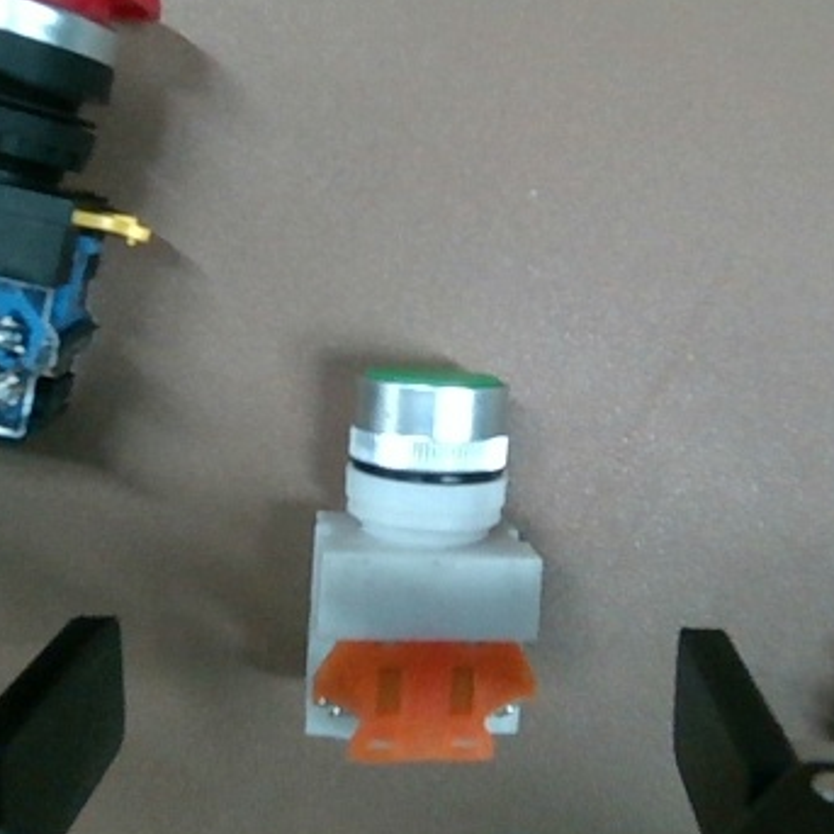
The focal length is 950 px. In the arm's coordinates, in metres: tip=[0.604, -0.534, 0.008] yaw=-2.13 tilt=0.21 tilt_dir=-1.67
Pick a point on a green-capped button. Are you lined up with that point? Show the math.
Green-capped button: pixel (424, 548)
Where the gripper would land: (400, 682)
Error right in the picture ≈ 0.003 m
Error up in the picture ≈ 0.028 m
Picture right, in the arm's axes = (cos(yaw), sin(yaw)) = (cos(-2.13), sin(-2.13)) = (-0.531, -0.848)
Picture up, in the arm's axes = (-sin(yaw), cos(yaw)) = (0.848, -0.531)
Move = error right × picture right + error up × picture up = 0.003 × (-0.531, -0.848) + 0.028 × (0.848, -0.531) = (0.022, -0.017) m
Goal = tip + move = (0.604, -0.534) + (0.022, -0.017) = (0.626, -0.551) m
Distance to move = √(0.022² + (-0.017)²) = 0.028 m
Lined up (within 0.02 m)? 0.028 ≥ 0.02, so no
